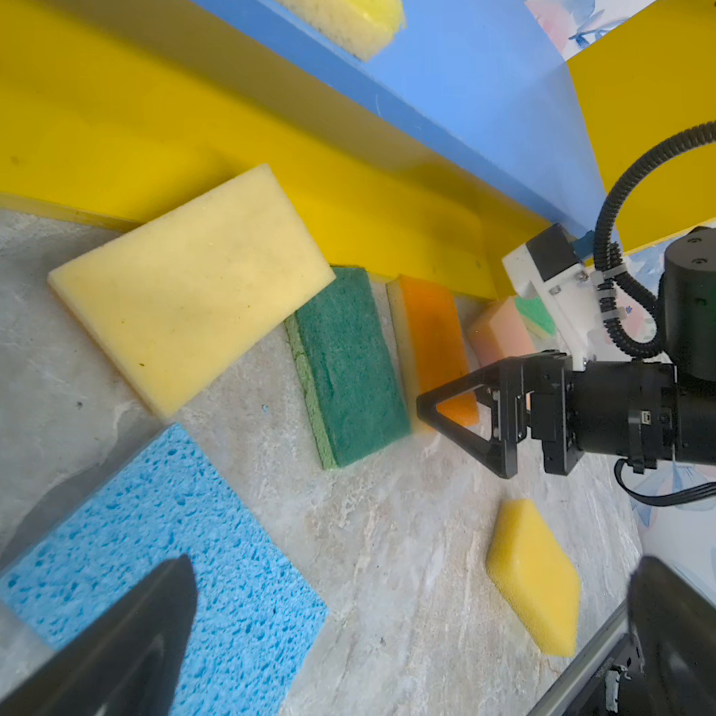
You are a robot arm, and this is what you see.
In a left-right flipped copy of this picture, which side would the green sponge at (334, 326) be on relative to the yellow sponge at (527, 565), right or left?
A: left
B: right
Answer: B
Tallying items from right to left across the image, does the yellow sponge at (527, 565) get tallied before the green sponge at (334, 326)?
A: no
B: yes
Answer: B
